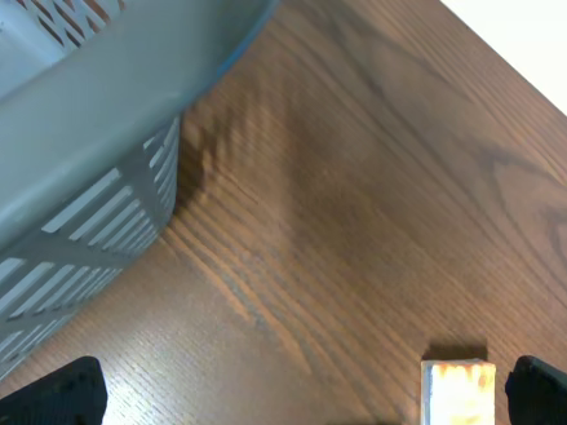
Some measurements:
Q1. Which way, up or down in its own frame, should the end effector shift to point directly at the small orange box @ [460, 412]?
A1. down

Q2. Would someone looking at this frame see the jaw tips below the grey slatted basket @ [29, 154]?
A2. yes

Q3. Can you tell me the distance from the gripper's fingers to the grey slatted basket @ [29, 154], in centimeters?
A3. 7.3

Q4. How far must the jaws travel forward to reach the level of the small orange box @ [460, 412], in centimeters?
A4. 15.4

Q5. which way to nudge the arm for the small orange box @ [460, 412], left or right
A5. right

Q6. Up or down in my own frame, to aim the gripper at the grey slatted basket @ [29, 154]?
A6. up

